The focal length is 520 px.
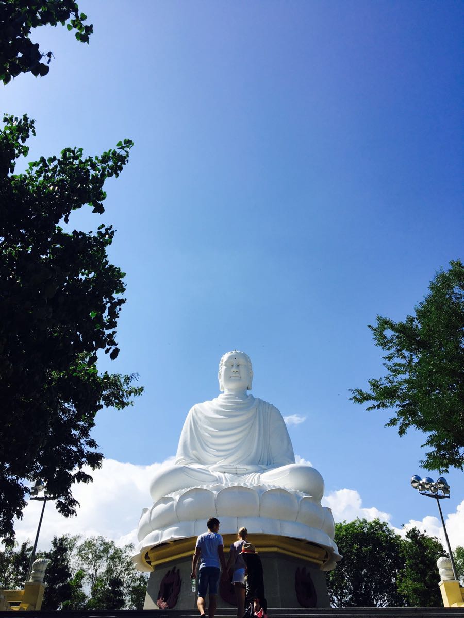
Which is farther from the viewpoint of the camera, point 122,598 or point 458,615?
point 122,598

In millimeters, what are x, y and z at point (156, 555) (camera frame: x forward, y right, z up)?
(8906, -1273, -4195)

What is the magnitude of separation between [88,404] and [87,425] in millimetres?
6297

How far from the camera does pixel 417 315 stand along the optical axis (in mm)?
10312

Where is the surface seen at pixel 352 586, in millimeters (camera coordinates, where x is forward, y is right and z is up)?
(24609, 5669, -13018)

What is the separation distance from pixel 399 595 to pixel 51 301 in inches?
945

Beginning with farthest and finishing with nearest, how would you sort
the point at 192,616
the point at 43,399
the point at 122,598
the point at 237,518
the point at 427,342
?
the point at 122,598 → the point at 427,342 → the point at 237,518 → the point at 43,399 → the point at 192,616

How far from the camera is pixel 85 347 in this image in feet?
24.1

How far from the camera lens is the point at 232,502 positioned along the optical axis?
8.18 metres

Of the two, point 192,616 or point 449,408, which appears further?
point 449,408

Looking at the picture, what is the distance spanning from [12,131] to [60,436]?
6.87m

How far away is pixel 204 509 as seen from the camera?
822 centimetres

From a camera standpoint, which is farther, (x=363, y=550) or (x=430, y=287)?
(x=363, y=550)

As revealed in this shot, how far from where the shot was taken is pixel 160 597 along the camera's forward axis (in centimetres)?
856

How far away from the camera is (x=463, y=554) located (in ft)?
98.9

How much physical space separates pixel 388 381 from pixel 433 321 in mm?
1727

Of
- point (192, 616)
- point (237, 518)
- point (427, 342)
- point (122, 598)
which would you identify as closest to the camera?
point (192, 616)

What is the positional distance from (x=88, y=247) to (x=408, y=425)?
21.6ft

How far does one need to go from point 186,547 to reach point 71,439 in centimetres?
559

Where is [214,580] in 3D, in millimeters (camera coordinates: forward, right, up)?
(4613, -156, -2391)

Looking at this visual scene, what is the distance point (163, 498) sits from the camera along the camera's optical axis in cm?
867

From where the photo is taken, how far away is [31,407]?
22.1 ft

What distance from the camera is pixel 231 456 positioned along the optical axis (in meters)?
10.9
